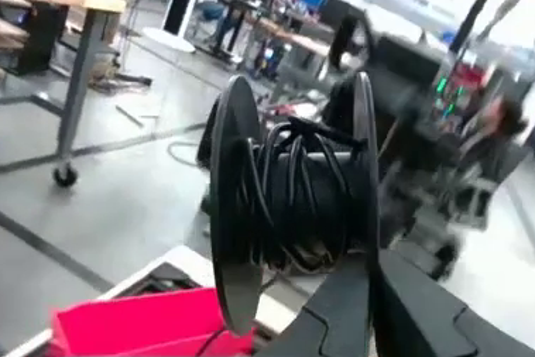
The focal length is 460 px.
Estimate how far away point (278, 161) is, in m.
0.121
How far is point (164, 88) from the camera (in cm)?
452.6
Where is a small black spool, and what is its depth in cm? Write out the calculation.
Location: (277, 225)
Opposite edges: (211, 205), (376, 202)
Span in pixels = sqrt((376 - 211)^2 + (205 - 202)^2) = 165 px
Real span ≈ 3.9 cm
Distance from the camera = focal length * real span / span in pixels = 460 * 3.9 / 165 = 10.9 cm
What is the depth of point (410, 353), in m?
0.071
